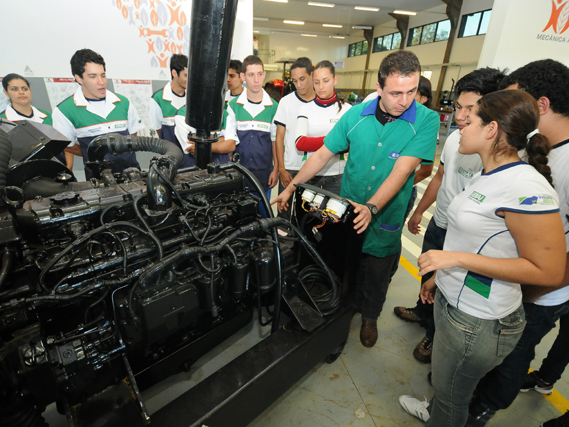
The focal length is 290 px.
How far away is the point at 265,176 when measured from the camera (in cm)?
308

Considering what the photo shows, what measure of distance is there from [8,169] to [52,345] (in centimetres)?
92

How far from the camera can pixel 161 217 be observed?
1.27 meters

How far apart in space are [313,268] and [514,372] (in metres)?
1.06

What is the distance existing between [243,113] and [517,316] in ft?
8.48

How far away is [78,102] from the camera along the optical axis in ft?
8.12

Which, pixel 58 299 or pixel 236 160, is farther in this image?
pixel 236 160

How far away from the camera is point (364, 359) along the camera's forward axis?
1907 mm

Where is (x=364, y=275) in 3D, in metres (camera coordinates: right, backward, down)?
(0.54, -2.00, 0.42)

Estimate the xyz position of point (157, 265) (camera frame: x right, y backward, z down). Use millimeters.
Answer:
(-487, -1076, 198)

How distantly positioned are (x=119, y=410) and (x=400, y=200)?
1.77 m

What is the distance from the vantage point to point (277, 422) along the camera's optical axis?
150 centimetres

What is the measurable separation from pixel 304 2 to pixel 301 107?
34.0ft

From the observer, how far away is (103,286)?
3.45 feet

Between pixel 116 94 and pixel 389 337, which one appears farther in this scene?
pixel 116 94

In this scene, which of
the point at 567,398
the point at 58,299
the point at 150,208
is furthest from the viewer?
the point at 567,398

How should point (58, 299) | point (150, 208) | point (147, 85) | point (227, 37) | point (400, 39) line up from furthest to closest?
point (400, 39), point (147, 85), point (227, 37), point (150, 208), point (58, 299)

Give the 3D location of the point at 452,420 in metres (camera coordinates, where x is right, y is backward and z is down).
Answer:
(0.70, -1.24, 0.86)

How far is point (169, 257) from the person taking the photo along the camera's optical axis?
3.65 feet

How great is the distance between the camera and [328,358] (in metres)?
1.84

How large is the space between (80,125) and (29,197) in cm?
142

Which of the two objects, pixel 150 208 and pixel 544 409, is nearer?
pixel 150 208

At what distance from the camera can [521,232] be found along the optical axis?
2.99ft
